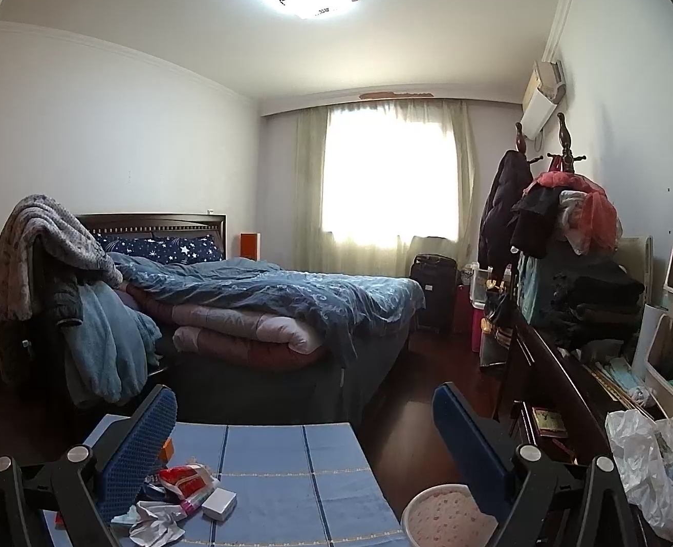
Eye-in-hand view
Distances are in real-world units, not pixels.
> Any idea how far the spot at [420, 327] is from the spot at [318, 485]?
approx 2.7 meters
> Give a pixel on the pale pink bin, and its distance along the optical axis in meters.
[441, 519], 0.5 meters
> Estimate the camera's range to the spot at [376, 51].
I'd say 2.4 meters.
